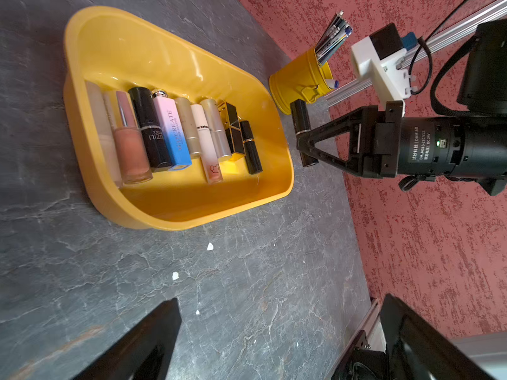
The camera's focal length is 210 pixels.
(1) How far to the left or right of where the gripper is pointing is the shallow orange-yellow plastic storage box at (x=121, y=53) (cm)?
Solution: 13.9 centimetres to the left
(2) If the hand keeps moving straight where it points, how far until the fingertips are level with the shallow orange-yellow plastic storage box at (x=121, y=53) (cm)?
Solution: 15.4 centimetres
